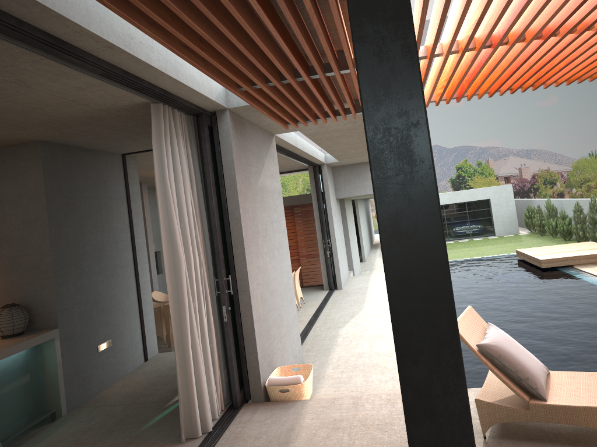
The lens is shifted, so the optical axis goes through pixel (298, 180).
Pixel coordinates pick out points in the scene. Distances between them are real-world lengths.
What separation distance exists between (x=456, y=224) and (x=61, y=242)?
26.4 meters

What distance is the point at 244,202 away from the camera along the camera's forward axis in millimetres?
5419

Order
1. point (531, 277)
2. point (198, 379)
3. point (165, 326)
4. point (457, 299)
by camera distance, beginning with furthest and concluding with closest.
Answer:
point (531, 277), point (457, 299), point (165, 326), point (198, 379)

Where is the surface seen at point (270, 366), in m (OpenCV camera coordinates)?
(-0.30, 2.01, 5.53)

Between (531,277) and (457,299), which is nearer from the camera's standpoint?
(457,299)

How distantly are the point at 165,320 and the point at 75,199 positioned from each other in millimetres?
3792

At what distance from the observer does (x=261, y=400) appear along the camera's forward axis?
5105 mm

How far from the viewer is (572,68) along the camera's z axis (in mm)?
4580

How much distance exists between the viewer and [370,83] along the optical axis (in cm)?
102

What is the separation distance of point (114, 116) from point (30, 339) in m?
2.37

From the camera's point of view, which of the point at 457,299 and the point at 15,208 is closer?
the point at 15,208

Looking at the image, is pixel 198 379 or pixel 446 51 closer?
pixel 446 51

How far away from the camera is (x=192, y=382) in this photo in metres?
4.44

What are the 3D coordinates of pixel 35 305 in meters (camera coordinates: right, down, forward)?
(-2.84, 1.35, 5.57)

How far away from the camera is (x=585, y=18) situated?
316 cm

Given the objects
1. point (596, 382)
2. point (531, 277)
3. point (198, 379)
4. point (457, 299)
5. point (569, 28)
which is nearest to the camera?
point (569, 28)

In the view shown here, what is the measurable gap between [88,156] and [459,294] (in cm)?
772

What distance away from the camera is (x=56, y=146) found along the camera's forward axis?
5921 mm

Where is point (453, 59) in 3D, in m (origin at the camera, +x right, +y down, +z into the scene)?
(1.20, -0.93, 3.96)

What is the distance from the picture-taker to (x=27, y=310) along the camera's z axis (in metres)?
5.51

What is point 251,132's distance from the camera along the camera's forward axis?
6.12m

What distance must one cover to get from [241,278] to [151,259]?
288 inches

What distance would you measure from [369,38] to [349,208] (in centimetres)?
1822
